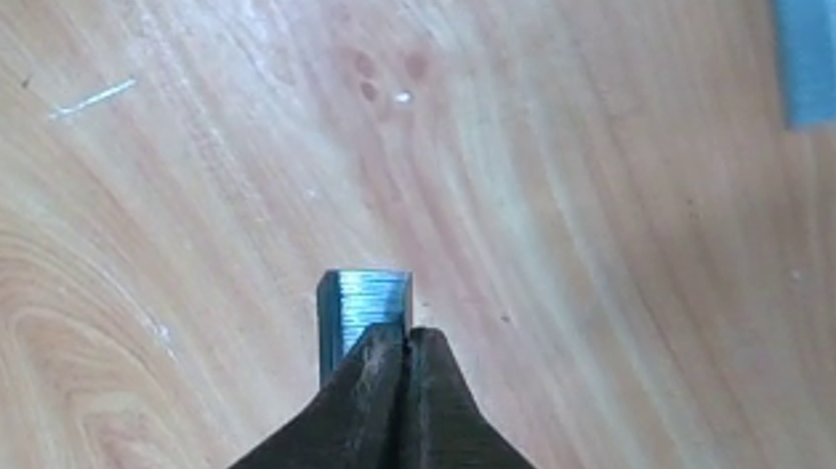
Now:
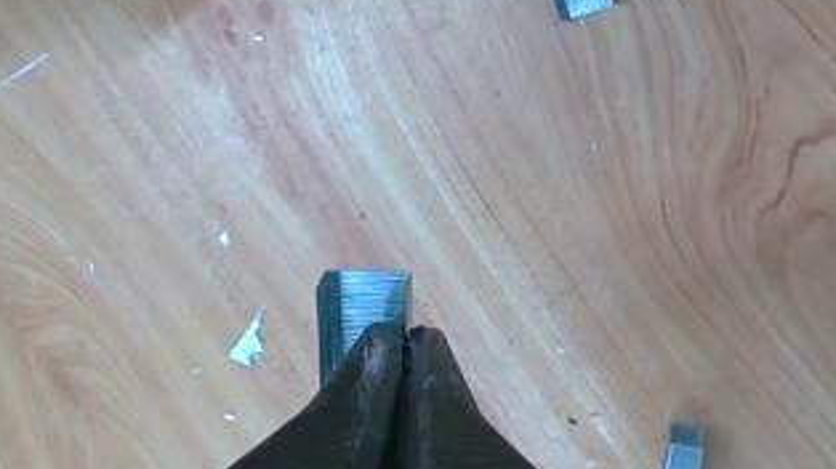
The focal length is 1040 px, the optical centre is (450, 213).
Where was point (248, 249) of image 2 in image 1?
hidden
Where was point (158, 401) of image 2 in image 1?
out of view
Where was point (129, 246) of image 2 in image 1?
[213, 316]
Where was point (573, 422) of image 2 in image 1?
out of view
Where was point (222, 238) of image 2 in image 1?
hidden
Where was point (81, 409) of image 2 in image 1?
out of view
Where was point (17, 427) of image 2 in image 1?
out of view
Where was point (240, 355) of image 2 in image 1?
hidden
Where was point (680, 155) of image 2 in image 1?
out of view
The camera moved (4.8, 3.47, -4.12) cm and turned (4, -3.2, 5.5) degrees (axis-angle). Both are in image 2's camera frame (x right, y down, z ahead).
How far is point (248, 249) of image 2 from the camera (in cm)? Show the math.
In image 1: hidden, so can't triangulate
Estimated depth ≈ 26.4 cm
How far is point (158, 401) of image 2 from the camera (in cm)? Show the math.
In image 1: out of view, so can't triangulate
Estimated depth ≈ 27.7 cm
